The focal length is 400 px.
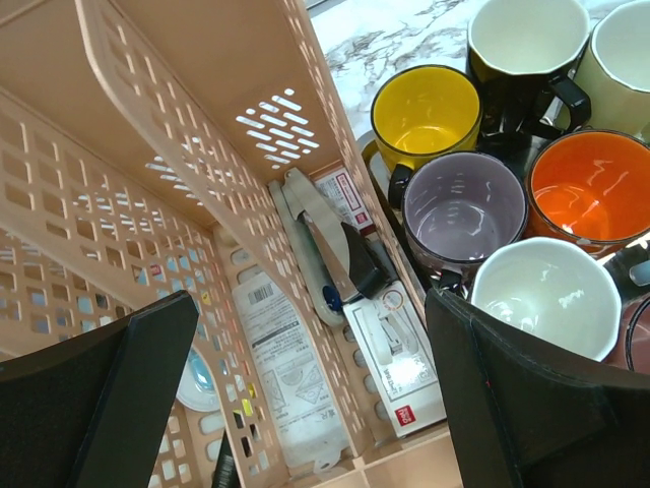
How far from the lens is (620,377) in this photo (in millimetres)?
65

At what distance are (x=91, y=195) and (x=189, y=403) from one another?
0.658 feet

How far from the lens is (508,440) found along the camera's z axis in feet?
0.27

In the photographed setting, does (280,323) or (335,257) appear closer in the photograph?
(335,257)

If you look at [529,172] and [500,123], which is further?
[500,123]

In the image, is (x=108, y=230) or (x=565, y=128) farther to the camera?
(x=565, y=128)

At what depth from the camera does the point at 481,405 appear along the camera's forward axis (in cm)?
9.7

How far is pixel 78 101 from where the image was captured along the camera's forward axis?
236mm

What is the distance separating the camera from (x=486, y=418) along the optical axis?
0.308ft

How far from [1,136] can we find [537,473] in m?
0.26

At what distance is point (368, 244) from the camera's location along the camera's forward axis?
344mm

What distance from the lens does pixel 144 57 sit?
21.0 cm

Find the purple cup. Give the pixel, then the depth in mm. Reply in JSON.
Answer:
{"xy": [462, 208], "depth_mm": 364}

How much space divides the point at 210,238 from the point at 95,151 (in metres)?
0.16

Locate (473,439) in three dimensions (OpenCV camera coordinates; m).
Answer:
(0.038, 0.049, 0.103)

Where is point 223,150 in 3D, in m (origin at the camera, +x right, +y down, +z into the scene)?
(-0.075, -0.071, 0.286)

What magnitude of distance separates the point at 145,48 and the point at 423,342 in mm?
269

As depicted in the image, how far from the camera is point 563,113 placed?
11.78 inches
